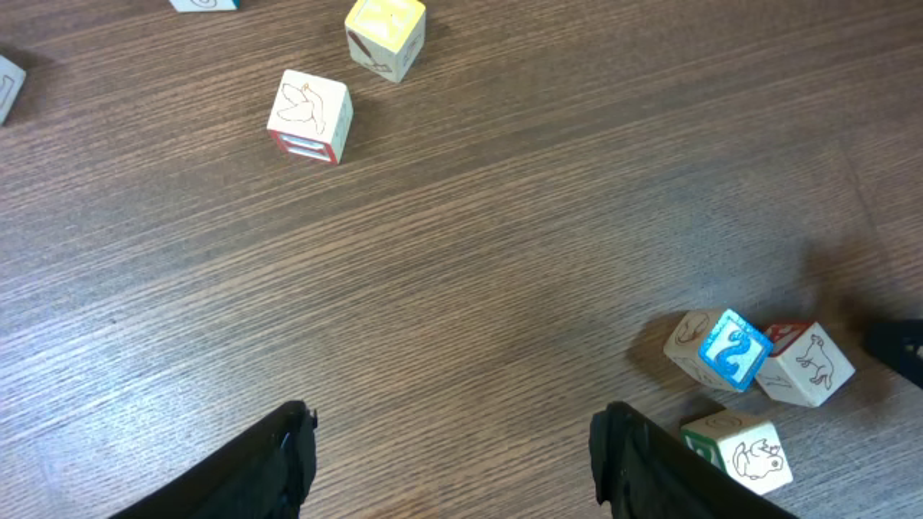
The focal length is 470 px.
Prompt: Robot, how far forward along the tool axis is the yellowish cube at (385, 22) from your fingertips? I need it in centimeters.
Response: Roughly 17.9 cm

Prompt: From the tips of the fingers, how far is it to the pale cube at (312, 107)? I need it in centimeters.
Response: Roughly 17.1 cm

Prompt: Estimate the left/right move needed to align the gripper with the blue-faced cube at (716, 346). I need it in centimeters.
Response: Right 12.0 cm

Prompt: how far left-right is the yellowish cube at (385, 22) relative to the hand
I need it in centimeters.
Response: Left 3.6 cm

Prompt: Project the fingertip-to-blue-faced cube at (716, 346) vector onto the approach axis: how long is it? I need it in centimeters.
Response: Roughly 10.8 cm

